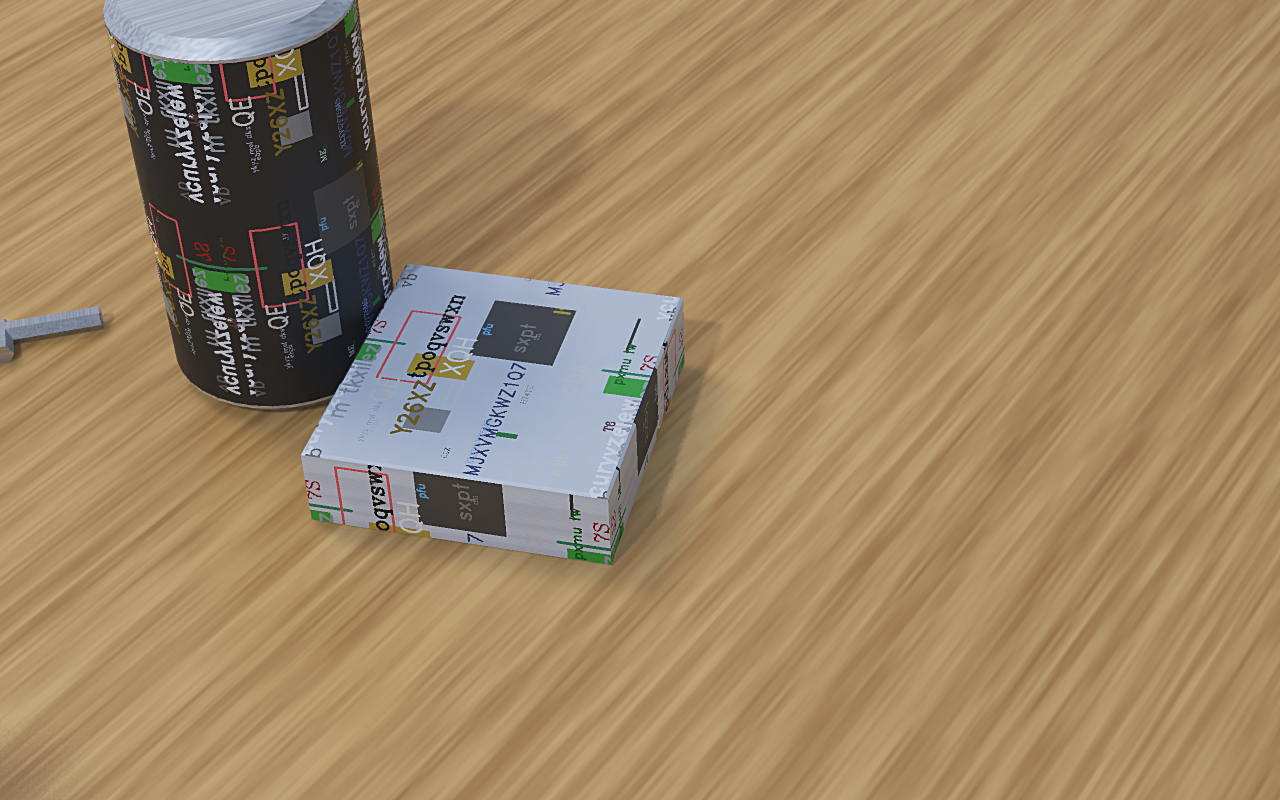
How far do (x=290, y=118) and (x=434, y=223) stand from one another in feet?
0.448

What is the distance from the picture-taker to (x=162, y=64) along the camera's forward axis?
52.7 cm

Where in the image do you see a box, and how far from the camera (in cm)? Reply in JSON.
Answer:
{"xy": [499, 413], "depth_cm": 55.9}

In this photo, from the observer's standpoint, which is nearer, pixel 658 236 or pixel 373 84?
pixel 658 236

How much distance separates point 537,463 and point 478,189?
0.170 meters

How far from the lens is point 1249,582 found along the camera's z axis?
538 millimetres

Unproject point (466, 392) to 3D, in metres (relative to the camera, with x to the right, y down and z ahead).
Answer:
(-0.047, -0.002, 0.567)

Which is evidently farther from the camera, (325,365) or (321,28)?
(325,365)

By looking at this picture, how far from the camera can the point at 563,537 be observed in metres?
0.545

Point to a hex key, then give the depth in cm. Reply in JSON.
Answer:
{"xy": [46, 328], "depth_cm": 62.7}

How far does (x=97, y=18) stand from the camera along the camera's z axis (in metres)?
0.783

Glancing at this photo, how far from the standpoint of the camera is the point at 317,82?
540 millimetres

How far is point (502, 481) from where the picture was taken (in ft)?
1.767

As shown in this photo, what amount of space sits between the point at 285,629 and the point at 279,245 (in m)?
0.104

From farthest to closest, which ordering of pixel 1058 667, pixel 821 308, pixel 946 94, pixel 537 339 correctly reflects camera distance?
1. pixel 946 94
2. pixel 821 308
3. pixel 537 339
4. pixel 1058 667

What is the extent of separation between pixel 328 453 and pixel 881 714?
160 millimetres

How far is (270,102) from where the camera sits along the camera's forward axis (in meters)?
0.534

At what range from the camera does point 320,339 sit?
585 mm

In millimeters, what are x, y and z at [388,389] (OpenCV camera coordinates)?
(-69, -3, 568)
